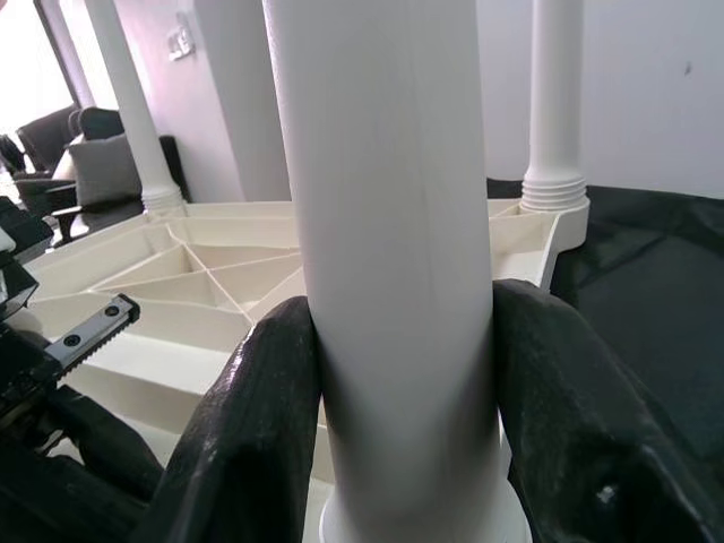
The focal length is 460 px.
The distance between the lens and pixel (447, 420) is 3 inches.
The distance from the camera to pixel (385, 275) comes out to 3 inches.
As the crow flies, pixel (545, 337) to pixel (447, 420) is 1 inch.
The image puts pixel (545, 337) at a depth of 3 inches.
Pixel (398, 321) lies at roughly 3 inches from the camera.
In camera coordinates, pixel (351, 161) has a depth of 3 inches.
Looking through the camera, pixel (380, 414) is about 3 inches away.
